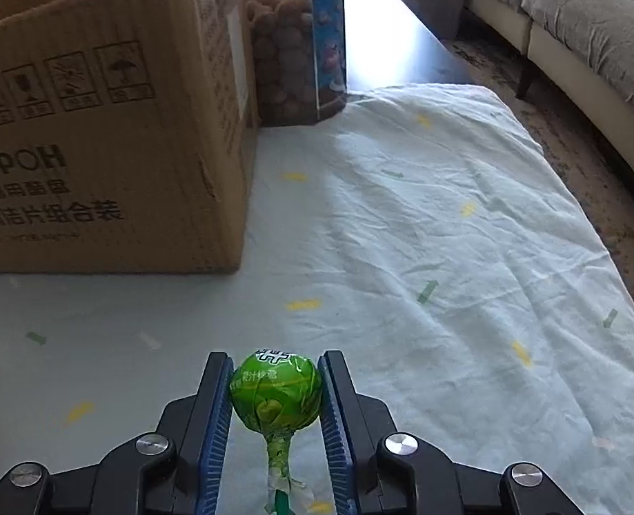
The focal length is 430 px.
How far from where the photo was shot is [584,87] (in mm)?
794

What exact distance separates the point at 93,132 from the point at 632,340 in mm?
275

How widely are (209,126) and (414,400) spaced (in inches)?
5.48

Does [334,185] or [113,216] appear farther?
[334,185]

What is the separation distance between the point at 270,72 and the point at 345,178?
0.311 ft

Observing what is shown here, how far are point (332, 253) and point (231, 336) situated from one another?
0.069 m

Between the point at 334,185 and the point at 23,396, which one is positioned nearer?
the point at 23,396

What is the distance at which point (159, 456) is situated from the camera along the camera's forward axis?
66 millimetres

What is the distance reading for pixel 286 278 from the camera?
0.216 meters

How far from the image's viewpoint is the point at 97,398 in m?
0.170

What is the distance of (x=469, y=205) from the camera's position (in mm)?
249

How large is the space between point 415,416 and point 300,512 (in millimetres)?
61

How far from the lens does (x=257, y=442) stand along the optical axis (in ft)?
0.525

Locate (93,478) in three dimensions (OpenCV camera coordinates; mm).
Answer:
(-39, 41, 62)

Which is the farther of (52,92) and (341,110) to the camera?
(341,110)

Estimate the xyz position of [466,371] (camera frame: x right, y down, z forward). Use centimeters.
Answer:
(6.7, 5.1, 17.8)

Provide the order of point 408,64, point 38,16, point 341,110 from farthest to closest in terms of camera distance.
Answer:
1. point 408,64
2. point 341,110
3. point 38,16

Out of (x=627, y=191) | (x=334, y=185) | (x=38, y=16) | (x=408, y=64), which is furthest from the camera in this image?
(x=627, y=191)

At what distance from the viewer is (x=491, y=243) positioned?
0.751ft

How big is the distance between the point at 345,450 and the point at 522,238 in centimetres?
19.9

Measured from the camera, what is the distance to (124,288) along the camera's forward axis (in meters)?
0.212

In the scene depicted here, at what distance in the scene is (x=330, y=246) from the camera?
229 millimetres

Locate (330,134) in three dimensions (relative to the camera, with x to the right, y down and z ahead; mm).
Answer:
(11, -88, 298)
